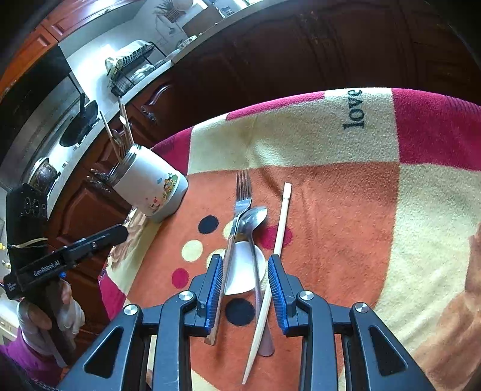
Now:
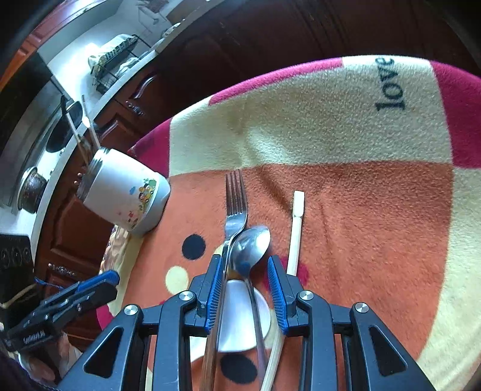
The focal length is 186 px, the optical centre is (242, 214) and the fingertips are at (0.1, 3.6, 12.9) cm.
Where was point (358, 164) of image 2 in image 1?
[328, 165]
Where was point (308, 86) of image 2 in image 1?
[299, 112]
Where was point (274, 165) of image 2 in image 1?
[272, 166]
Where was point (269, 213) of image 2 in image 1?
[266, 198]
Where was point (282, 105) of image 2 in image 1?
[280, 125]
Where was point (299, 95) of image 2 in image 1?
[292, 118]
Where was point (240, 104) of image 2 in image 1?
[250, 122]
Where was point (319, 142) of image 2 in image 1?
[303, 151]
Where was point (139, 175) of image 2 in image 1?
[165, 170]
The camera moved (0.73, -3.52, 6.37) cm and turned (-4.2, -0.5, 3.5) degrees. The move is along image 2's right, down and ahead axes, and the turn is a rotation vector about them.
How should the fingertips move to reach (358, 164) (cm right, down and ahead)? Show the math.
Same point in image 1: (328, 165)
Lens distortion: too large to triangulate
Depth ≈ 11.2 cm
Right of the camera ≈ 8.4 cm
Down from the camera ≈ -3.6 cm
Offset = (right, down, depth) - fingertips = (8.4, -3.6, 11.2) - (0.1, 3.6, 12.9) = (8.3, -7.2, -1.7) cm
Between the fingers? no
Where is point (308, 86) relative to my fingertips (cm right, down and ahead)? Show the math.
Same point in image 1: (299, 112)
Lens distortion: too large to triangulate
Depth ≈ 12.3 cm
Right of the camera ≈ 5.7 cm
Down from the camera ≈ -10.9 cm
Offset = (right, down, depth) - fingertips = (5.7, -10.9, 12.3) - (0.1, 3.6, 12.9) = (5.6, -14.5, -0.6) cm
Between the fingers? no
